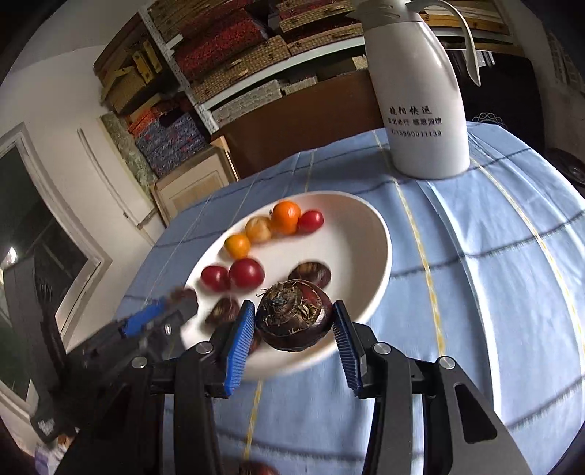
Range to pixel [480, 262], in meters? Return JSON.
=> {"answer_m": 0.161}
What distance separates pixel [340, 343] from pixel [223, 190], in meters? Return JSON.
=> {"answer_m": 0.594}
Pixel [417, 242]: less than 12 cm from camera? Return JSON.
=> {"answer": false}
